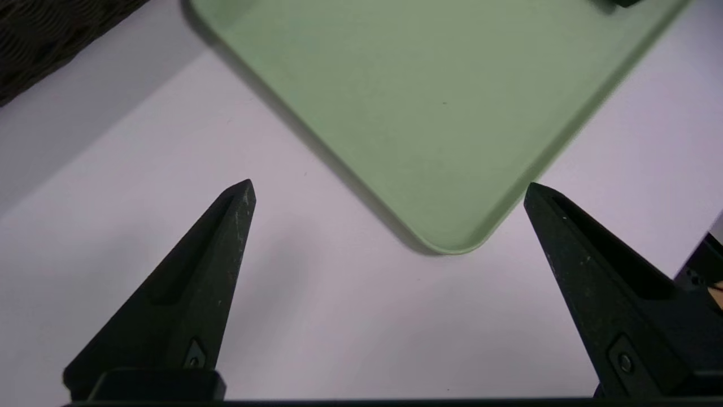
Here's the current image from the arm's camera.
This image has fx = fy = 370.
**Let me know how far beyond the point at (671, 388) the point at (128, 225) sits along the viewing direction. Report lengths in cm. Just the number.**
15.8

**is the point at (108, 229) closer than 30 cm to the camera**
yes

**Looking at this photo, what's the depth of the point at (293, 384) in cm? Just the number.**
22.9

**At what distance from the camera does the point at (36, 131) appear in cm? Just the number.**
22.1

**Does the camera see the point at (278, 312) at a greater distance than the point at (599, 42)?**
no

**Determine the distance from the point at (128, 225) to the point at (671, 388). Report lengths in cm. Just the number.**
25.6

